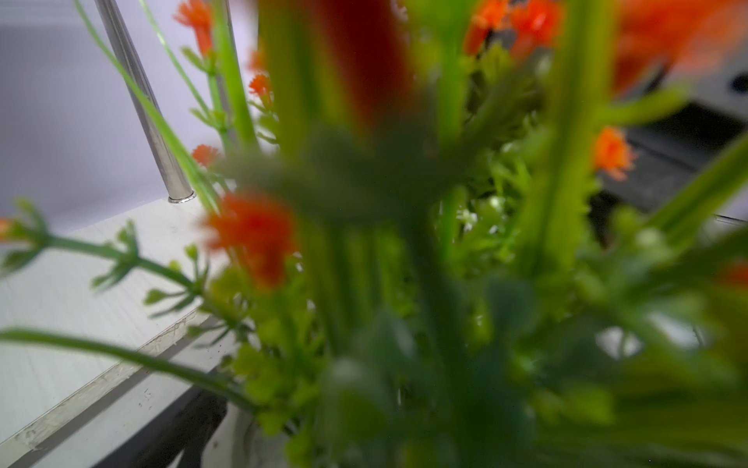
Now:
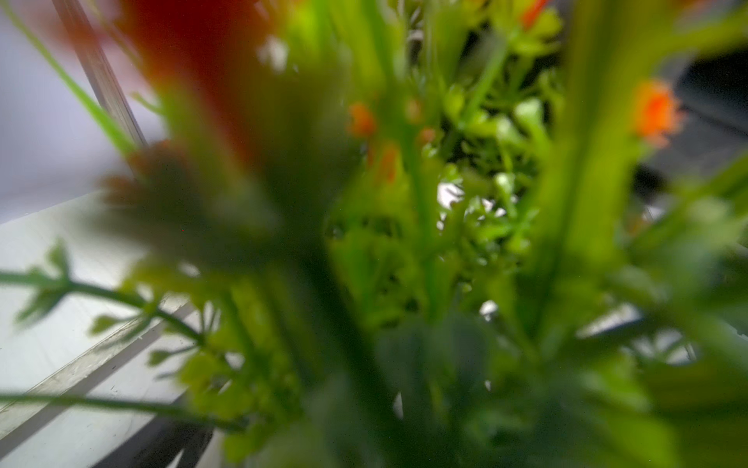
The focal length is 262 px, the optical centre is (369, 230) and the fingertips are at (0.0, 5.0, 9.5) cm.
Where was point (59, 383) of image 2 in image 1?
[107, 381]
